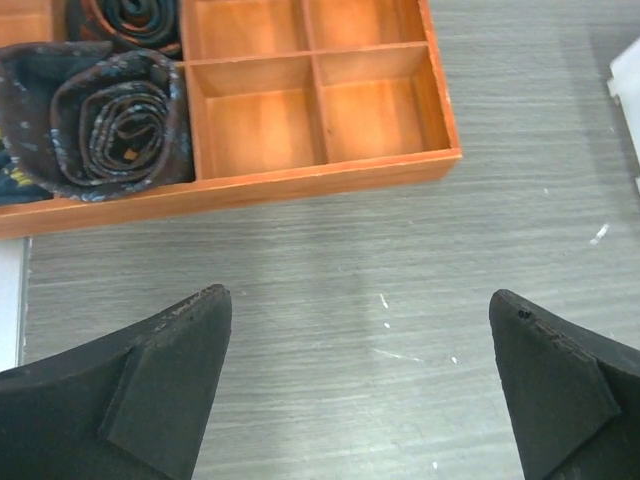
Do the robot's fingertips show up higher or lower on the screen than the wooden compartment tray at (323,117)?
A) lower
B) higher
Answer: A
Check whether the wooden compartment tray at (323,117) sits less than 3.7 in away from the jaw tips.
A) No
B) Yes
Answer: A
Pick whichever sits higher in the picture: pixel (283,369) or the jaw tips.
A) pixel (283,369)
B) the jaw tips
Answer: B
